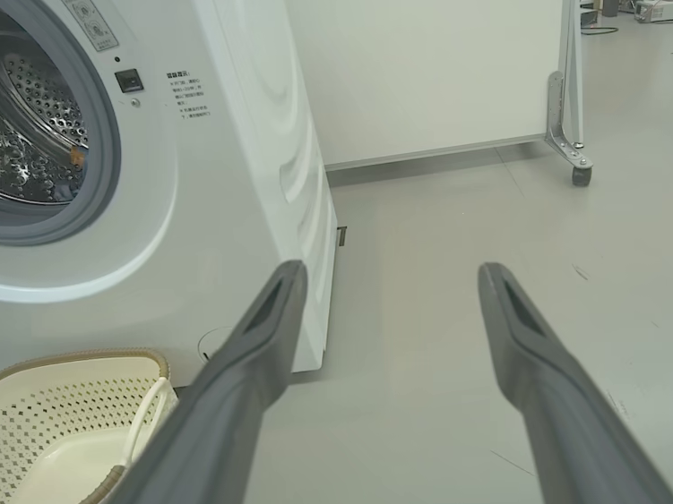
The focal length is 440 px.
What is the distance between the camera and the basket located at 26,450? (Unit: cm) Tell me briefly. About 62.5 cm from the camera.
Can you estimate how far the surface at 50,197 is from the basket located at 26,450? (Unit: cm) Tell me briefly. Approximately 34.3 cm.
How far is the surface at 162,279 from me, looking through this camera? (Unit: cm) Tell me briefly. Close to 54.6 cm.
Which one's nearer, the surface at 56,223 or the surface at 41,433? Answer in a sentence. The surface at 56,223 is closer to the camera.
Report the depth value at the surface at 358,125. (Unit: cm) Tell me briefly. Estimated at 103.6 cm.
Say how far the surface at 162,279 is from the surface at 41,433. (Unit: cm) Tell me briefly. Roughly 30.8 cm in a straight line.
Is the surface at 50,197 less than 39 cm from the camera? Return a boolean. False
